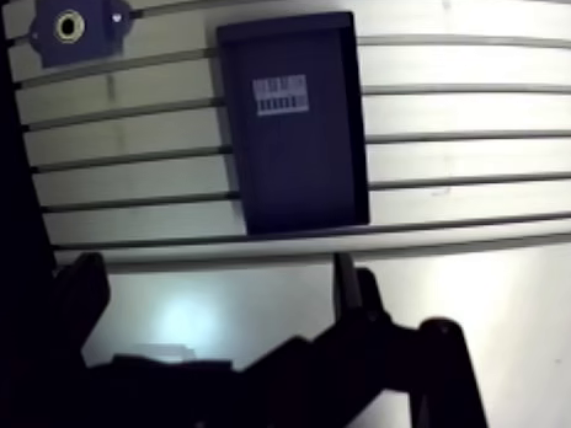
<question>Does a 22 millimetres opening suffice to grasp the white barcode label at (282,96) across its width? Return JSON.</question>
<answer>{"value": false}</answer>
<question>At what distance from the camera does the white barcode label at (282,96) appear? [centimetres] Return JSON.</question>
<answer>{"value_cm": 45}</answer>
